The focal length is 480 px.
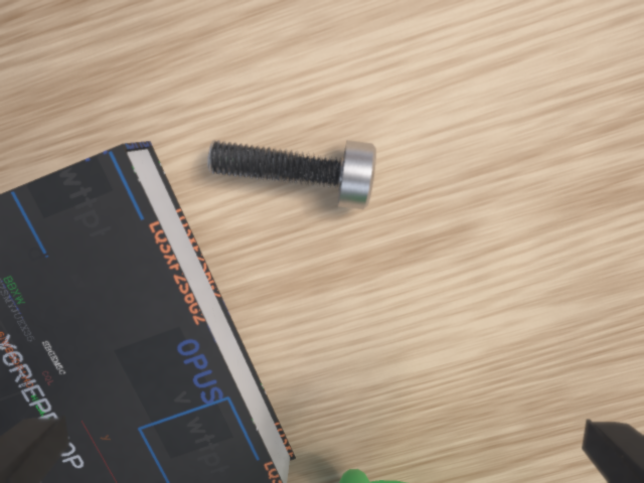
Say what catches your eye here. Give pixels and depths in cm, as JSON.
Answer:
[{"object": "bolt", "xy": [289, 167], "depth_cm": 16.2}]

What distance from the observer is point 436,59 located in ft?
0.55

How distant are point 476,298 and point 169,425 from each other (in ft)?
0.41

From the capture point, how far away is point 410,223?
182 millimetres

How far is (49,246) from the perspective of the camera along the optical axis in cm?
16.0

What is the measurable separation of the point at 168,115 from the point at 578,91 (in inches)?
5.71

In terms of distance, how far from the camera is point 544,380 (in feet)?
0.64

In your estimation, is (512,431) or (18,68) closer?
(18,68)

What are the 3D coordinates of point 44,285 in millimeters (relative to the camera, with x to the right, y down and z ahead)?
(-93, 15, 163)

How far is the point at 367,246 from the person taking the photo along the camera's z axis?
0.604 ft

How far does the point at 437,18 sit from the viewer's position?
16.5cm

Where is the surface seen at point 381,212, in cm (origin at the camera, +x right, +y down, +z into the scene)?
(2.2, -1.1, 18.1)

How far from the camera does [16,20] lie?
0.17 m

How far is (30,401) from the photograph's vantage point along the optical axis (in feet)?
0.57

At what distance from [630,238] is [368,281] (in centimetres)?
9.9

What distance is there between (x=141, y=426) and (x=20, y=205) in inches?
3.42

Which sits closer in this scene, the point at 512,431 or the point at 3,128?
the point at 3,128
